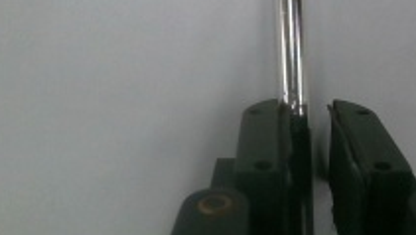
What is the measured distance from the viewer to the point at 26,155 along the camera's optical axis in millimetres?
112

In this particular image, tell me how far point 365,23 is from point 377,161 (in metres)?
0.053

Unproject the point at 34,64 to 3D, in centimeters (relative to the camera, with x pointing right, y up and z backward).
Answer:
(-4.2, 1.3, -11.1)

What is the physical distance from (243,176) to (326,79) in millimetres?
52

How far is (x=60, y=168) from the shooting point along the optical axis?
0.112 metres

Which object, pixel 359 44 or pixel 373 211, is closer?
pixel 373 211

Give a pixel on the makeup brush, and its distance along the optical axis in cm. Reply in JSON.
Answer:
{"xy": [288, 23], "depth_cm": 10.4}

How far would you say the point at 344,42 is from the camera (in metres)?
0.111

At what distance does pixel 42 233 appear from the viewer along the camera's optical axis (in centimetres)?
11.3

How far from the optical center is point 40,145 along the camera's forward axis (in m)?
0.112

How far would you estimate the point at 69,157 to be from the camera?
0.368ft

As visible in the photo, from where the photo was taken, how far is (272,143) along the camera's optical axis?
0.078m

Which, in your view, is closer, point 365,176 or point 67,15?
point 365,176

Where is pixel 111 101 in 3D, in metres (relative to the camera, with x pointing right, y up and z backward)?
(-0.024, 0.004, -0.111)

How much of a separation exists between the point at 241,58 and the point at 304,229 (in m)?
0.046

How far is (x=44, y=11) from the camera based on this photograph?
0.110 meters

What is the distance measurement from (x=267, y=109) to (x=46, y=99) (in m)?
0.056
